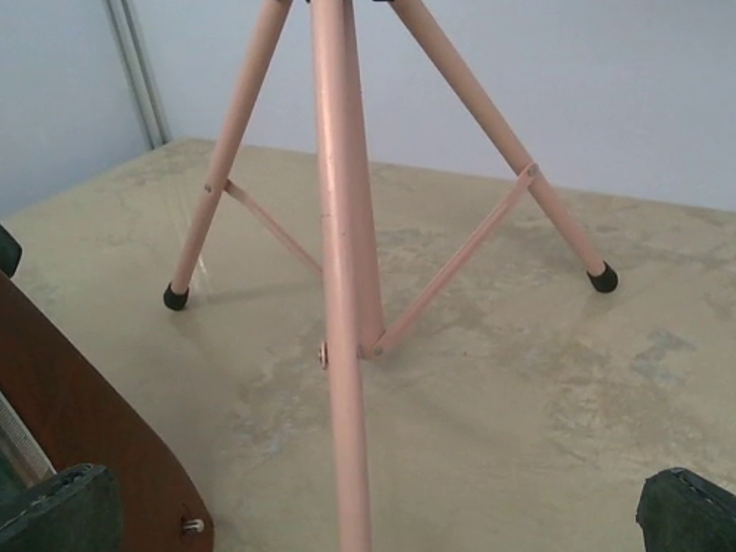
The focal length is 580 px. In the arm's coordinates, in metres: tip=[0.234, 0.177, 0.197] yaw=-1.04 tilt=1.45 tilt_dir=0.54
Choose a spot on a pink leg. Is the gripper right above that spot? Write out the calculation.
Pink leg: pixel (334, 78)
Spot straight below the gripper: below the image
Gap right in the image ≈ -0.016 m
Gap up in the image ≈ 0.172 m
Image right, in the arm's axes = (cos(yaw), sin(yaw)) = (cos(-1.04), sin(-1.04)) = (0.506, -0.862)
Image up, in the arm's axes = (-sin(yaw), cos(yaw)) = (0.862, 0.506)
Move = gap right × image right + gap up × image up = -0.016 × (0.506, -0.862) + 0.172 × (0.862, 0.506) = (0.140, 0.101) m
Goal = tip + move = (0.234, 0.177) + (0.140, 0.101) = (0.374, 0.278) m
Distance to move = √(0.140² + 0.101²) = 0.173 m
Lined up (within 0.02 m)? 0.173 ≥ 0.02, so no
